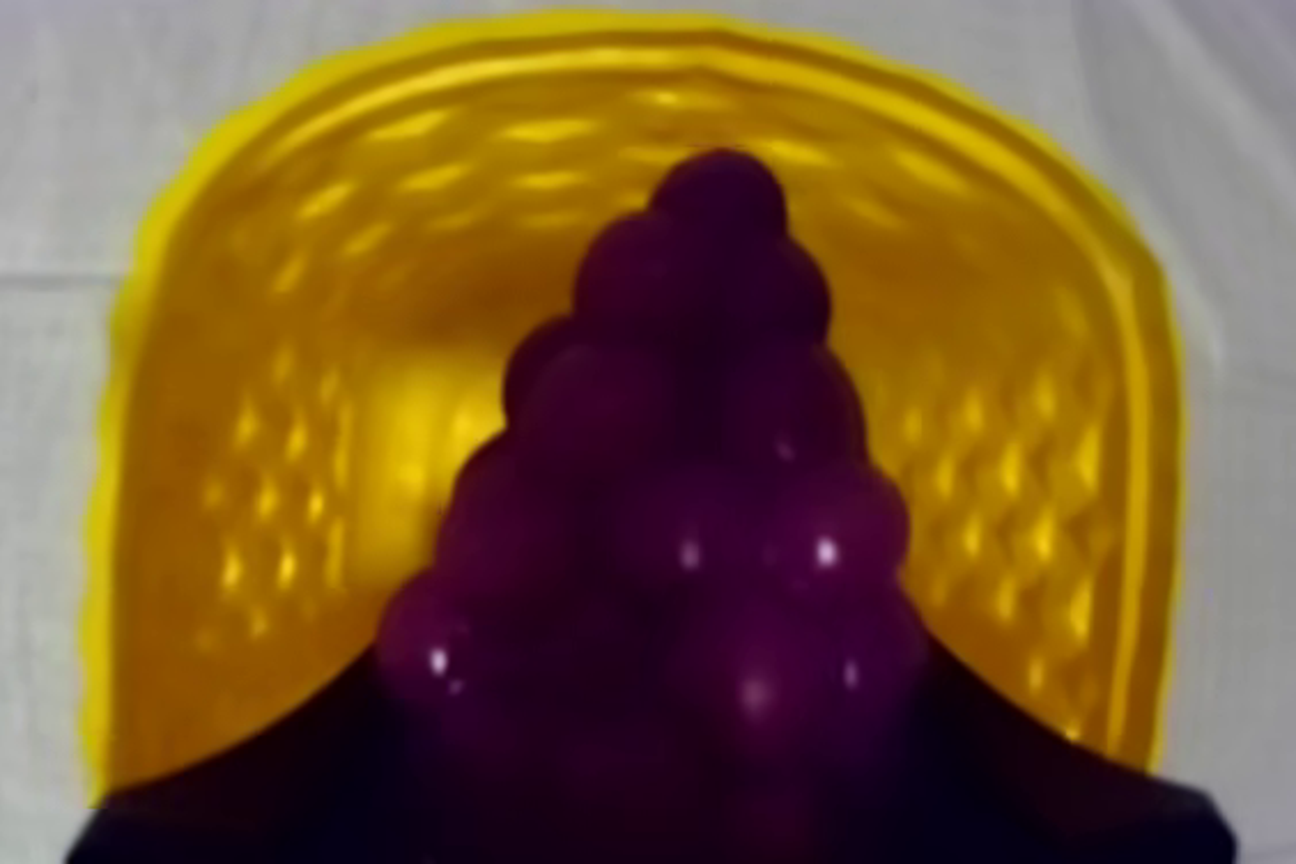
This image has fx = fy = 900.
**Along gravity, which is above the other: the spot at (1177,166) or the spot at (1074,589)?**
The spot at (1074,589)

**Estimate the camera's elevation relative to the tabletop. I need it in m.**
0.228m

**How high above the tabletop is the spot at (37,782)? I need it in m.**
0.000m

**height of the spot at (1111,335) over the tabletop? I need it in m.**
0.087m

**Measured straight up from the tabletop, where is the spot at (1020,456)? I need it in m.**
0.057m

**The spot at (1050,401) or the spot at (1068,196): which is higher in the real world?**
The spot at (1068,196)

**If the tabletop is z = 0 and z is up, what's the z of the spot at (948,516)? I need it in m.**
0.033m

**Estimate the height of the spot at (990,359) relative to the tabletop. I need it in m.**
0.053m

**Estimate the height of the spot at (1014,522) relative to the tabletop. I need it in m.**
0.055m

